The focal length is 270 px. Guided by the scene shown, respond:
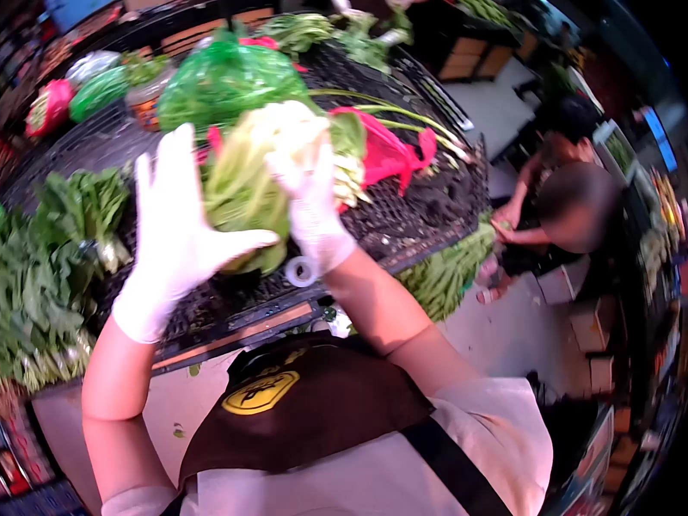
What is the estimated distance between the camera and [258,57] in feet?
1.38

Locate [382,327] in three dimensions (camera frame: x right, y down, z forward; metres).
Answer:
(0.046, 0.081, 0.303)

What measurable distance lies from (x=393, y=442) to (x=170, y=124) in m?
0.61

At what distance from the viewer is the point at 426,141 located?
26.56 inches

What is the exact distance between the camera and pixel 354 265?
283 millimetres

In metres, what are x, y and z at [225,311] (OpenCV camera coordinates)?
(-0.252, 0.116, 0.518)

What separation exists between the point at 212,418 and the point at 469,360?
1.57 meters

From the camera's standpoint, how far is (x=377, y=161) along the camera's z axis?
2.081 ft

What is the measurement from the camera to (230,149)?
191 millimetres

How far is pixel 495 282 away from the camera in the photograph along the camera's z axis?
1607mm

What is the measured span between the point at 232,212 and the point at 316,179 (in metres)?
0.08

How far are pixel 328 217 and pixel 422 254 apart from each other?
44.8cm

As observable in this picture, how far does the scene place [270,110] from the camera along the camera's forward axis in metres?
0.18

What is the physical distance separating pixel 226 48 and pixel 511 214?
44.51 inches

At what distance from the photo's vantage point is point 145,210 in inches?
7.60

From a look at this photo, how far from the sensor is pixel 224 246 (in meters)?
0.21

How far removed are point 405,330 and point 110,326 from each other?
12.69 inches

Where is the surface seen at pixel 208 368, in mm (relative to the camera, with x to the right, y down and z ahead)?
(-672, 564, 1128)
